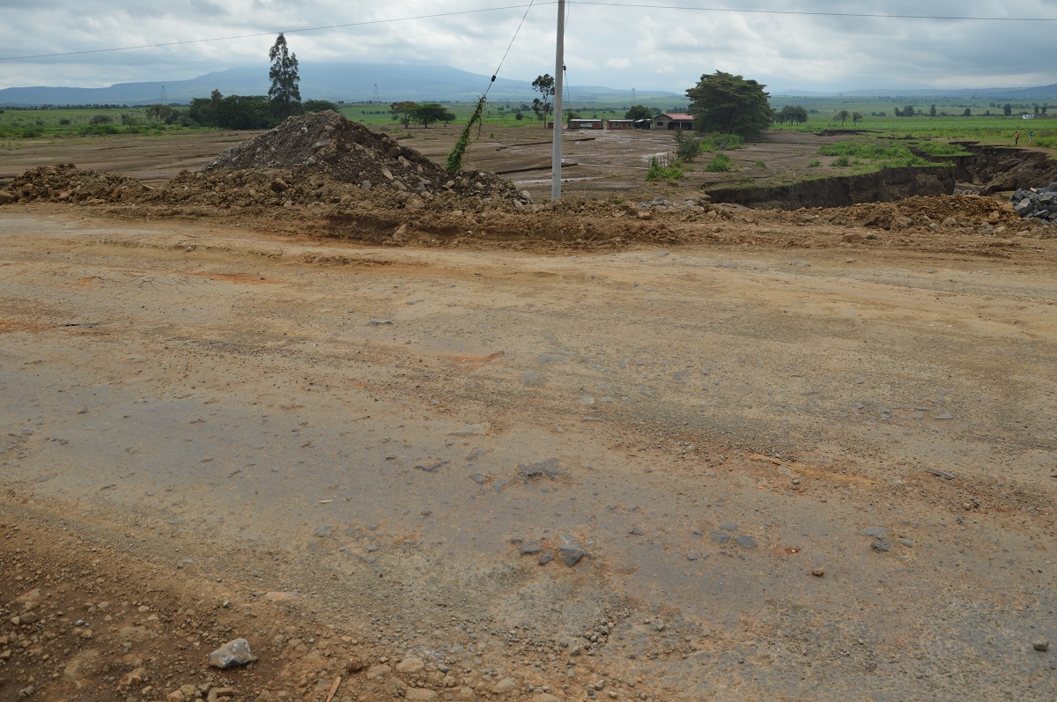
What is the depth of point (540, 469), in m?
4.98
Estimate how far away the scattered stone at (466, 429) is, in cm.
548.8
